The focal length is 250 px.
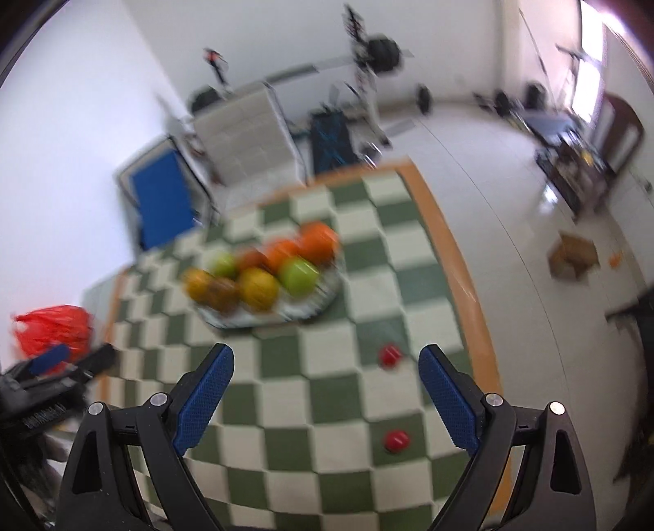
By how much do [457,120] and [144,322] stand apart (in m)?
2.525

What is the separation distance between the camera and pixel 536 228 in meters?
1.085

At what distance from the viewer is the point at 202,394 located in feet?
0.261

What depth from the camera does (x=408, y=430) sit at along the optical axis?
0.286m

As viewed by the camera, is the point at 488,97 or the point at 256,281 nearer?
the point at 256,281

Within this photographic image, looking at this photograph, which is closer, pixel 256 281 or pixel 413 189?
pixel 256 281

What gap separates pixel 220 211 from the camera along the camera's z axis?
1.072 meters

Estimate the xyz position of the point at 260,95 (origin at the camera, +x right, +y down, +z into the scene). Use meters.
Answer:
(-0.261, -0.746, 0.813)

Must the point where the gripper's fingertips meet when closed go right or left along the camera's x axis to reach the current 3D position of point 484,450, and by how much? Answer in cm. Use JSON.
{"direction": "right", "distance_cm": 4.4}

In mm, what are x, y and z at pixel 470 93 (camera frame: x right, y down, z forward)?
(1480, -1865, 1723)

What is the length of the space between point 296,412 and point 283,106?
2.218 m

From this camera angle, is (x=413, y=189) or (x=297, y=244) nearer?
(x=297, y=244)

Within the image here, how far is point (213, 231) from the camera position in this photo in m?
0.563

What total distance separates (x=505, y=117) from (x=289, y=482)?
292.3 cm

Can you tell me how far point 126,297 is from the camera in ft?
1.809

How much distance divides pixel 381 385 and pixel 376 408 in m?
0.034

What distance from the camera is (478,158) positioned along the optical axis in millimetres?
1430

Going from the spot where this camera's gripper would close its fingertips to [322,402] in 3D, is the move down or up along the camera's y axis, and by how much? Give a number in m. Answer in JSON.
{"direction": "down", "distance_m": 0.145}

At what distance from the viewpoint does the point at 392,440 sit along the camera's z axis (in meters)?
0.272

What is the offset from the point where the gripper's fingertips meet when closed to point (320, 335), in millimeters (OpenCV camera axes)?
(-7, 53, 254)

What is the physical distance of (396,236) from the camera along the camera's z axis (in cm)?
43.3

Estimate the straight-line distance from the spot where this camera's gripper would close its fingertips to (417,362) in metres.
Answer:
0.253

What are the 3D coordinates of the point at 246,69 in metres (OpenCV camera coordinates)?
(-0.617, -1.646, 1.414)

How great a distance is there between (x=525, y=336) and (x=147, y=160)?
196.5 cm

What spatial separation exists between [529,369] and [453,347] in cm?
92.8

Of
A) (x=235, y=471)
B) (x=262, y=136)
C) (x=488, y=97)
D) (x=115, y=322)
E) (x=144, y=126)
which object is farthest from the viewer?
(x=488, y=97)

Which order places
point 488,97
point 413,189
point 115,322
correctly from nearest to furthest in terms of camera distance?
point 413,189 → point 115,322 → point 488,97
